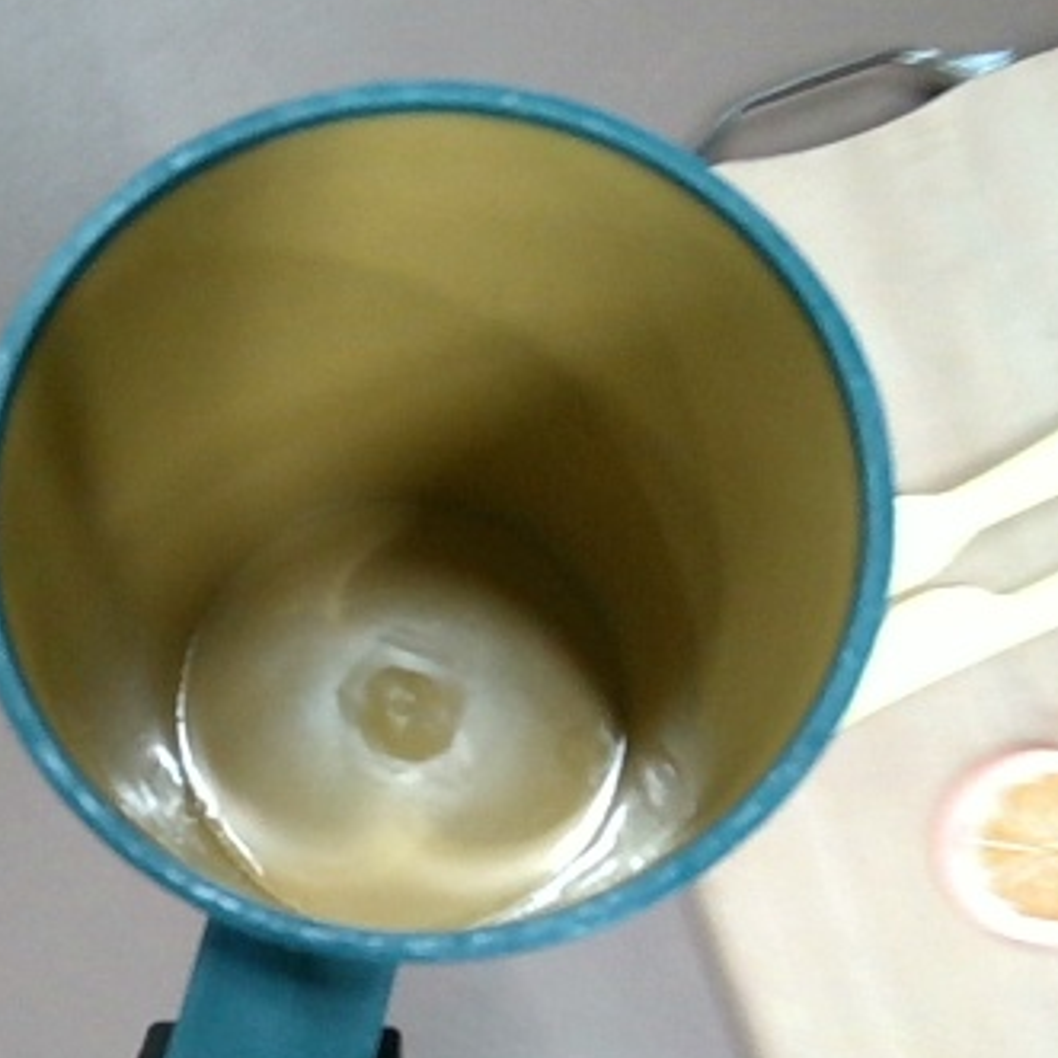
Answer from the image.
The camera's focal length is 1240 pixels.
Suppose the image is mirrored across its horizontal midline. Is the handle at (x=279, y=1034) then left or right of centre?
left
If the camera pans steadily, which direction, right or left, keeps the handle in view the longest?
left
